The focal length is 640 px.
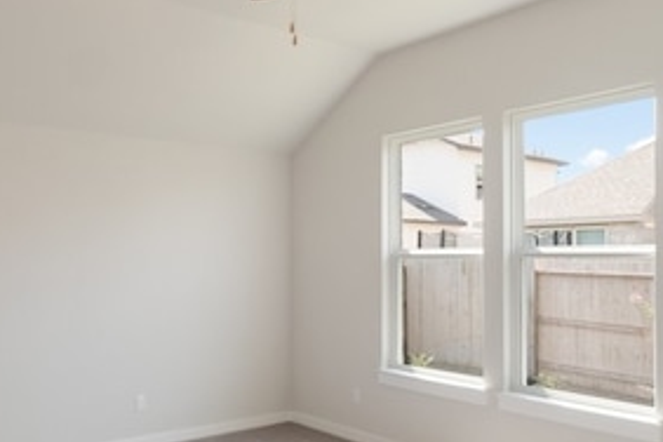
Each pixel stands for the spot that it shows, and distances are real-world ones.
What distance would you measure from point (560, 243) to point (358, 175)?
1.74 m

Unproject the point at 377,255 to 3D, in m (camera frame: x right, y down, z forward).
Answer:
(0.33, 0.29, 5.14)

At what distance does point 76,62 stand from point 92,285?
161cm

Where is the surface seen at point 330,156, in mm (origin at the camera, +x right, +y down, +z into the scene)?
(-45, -535, 5551)

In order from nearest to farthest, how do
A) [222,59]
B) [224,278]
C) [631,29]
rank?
[631,29], [222,59], [224,278]

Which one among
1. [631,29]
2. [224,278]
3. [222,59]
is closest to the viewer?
[631,29]

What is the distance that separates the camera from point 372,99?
17.1ft

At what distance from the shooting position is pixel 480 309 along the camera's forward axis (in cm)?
456

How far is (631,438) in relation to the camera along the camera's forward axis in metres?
3.63

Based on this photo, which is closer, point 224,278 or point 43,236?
point 43,236

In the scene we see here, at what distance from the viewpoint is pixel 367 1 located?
404 centimetres

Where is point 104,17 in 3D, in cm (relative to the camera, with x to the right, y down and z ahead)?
(-140, -123, 384)

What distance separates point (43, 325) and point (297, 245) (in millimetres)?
2363

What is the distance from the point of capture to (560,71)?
407cm

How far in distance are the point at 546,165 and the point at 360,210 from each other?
1.54 metres

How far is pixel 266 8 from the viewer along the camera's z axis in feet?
13.5

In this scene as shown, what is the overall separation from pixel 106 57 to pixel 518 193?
2.83 metres

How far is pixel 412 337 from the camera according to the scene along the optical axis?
5.07 meters

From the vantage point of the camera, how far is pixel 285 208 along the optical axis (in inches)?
231

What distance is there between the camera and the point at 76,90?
423cm

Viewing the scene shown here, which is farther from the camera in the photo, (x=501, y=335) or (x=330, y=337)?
(x=330, y=337)

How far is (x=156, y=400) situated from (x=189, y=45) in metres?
2.69

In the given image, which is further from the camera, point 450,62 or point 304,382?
point 304,382
